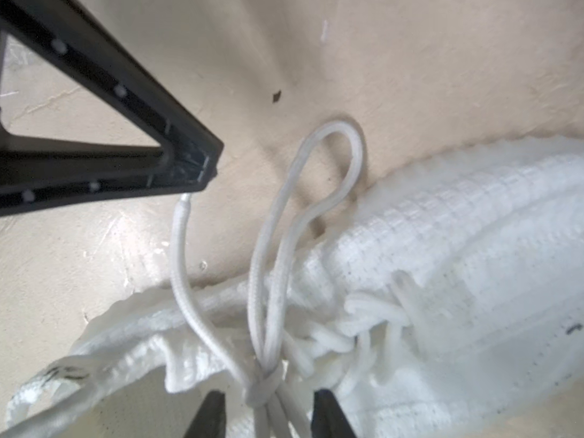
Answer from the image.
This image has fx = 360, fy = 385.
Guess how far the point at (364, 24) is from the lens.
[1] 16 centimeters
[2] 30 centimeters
[1]

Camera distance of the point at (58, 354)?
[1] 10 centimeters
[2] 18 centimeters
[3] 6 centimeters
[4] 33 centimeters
[2]

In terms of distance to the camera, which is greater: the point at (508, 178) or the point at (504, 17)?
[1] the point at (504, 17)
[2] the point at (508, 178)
[1]

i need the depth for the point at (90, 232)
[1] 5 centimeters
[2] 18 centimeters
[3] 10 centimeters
[2]

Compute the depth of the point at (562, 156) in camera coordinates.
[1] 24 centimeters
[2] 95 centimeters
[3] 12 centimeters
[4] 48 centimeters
[3]

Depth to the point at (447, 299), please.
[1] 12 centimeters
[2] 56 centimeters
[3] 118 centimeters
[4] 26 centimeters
[1]

